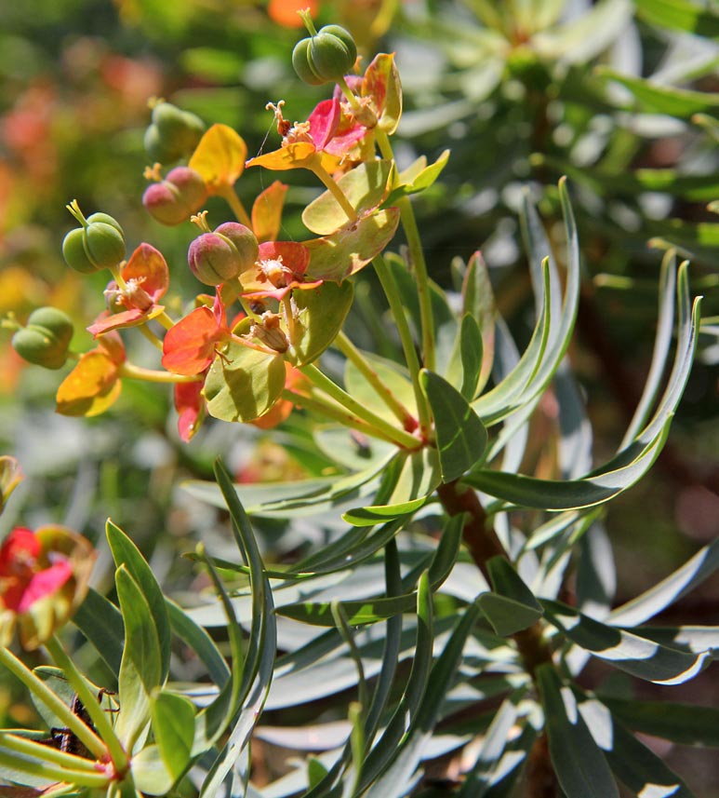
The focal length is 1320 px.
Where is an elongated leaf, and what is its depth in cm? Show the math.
Location: (254, 642)
Endpoints: (215, 793), (223, 466)
Span in pixels = √((223 − 215)² + (793 − 466)²) = 327 px
Physical span ≈ 3.3 cm
Distance = focal length × physical span / span in pixels = 1320 × 3.3 / 327 = 13.3 cm
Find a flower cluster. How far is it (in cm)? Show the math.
Location: (242, 254)
Endpoints: (97, 413), (398, 75)
Span in pixels = √((398 − 97)² + (413 − 75)²) = 453 px
Physical span ≈ 4.6 cm
Distance = focal length × physical span / span in pixels = 1320 × 4.6 / 453 = 13.4 cm
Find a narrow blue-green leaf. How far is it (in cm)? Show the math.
Location: (549, 331)
Endpoints: (510, 414), (565, 182)
Span in pixels = √((565 − 510)² + (414 − 182)²) = 238 px
Physical span ≈ 2.6 cm
Distance = focal length × physical span / span in pixels = 1320 × 2.6 / 238 = 14.4 cm
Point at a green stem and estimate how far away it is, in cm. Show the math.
Location: (416, 262)
Endpoints: (382, 131), (434, 370)
Span in pixels = √((434 − 382)² + (370 − 131)²) = 245 px
Physical span ≈ 2.6 cm
Distance = focal length × physical span / span in pixels = 1320 × 2.6 / 245 = 14.0 cm
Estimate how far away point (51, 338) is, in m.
0.14
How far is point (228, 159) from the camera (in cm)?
14.9
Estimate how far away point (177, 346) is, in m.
0.13
